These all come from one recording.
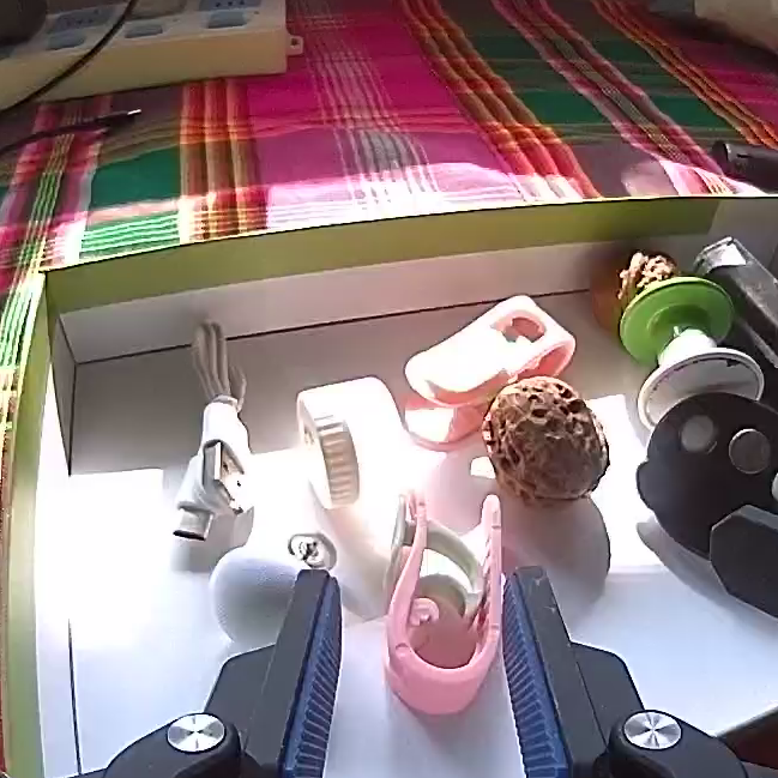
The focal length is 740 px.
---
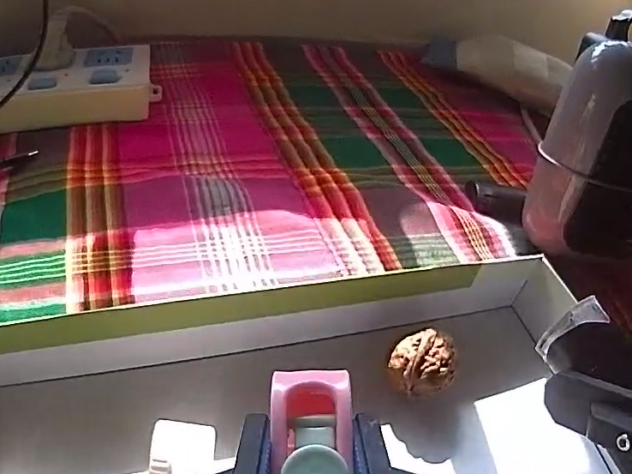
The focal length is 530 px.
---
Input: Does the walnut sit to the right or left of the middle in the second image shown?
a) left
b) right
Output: b)
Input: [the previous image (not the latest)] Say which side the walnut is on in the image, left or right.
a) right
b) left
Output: a)
